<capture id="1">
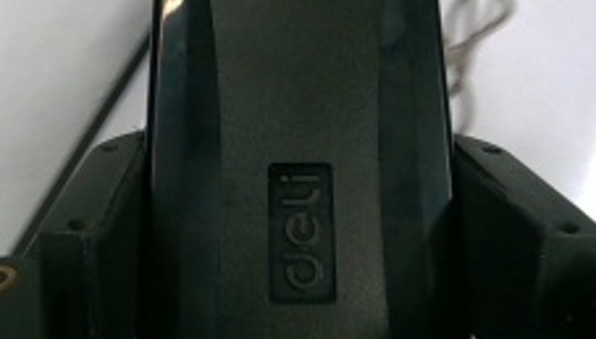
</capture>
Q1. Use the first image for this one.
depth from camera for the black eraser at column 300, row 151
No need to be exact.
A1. 82 mm.

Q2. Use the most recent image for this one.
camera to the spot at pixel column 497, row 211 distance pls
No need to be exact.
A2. 76 mm.

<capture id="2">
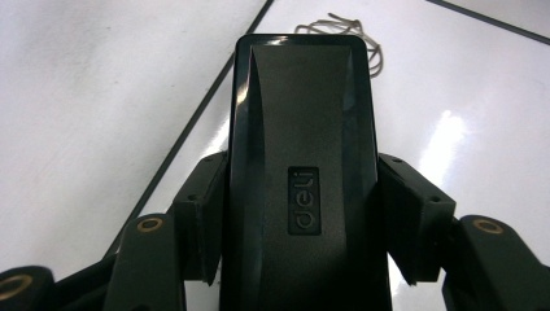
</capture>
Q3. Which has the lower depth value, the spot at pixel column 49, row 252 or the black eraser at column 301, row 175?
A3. The black eraser at column 301, row 175.

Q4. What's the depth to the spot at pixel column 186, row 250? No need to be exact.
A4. 69 mm.

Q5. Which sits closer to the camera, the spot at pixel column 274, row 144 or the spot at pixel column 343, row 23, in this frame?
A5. The spot at pixel column 274, row 144.

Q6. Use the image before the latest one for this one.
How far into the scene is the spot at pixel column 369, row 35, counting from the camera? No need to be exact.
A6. 87 mm.

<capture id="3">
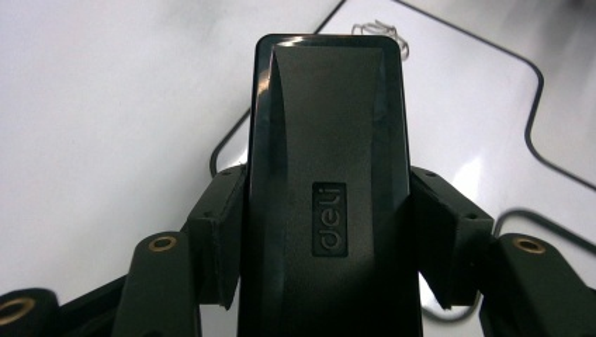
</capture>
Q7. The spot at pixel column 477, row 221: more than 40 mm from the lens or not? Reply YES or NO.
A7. YES.

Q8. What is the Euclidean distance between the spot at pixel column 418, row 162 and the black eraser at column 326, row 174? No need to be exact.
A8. 125 mm.

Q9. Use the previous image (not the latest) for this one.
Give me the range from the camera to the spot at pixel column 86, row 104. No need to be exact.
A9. 140 mm.

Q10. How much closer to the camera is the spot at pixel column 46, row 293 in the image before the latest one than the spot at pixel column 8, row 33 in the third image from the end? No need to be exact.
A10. 84 mm.

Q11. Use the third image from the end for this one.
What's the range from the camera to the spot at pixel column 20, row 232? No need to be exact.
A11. 126 mm.

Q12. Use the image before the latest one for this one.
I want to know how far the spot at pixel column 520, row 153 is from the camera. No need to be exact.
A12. 125 mm.

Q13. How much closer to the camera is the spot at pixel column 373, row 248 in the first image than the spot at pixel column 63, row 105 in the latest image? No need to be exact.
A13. 110 mm.

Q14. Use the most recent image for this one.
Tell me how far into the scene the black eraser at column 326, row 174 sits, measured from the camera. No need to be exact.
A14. 82 mm.

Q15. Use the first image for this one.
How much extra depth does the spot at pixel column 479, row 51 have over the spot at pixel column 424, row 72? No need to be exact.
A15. 44 mm.

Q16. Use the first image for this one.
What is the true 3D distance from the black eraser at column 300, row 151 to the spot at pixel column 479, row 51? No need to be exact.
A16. 67 mm.

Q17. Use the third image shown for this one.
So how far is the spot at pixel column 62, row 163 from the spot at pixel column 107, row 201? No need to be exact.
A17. 38 mm.

